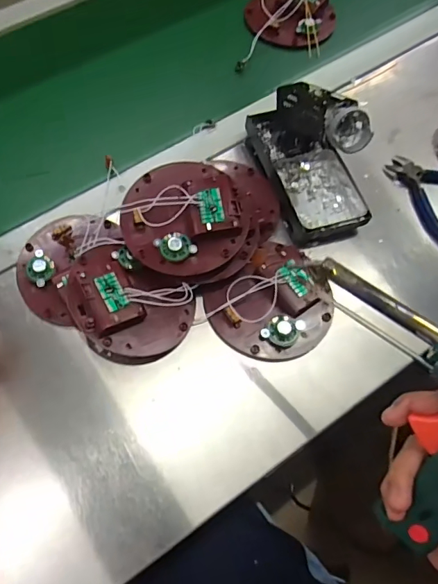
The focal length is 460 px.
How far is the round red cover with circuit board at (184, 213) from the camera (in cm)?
43.4
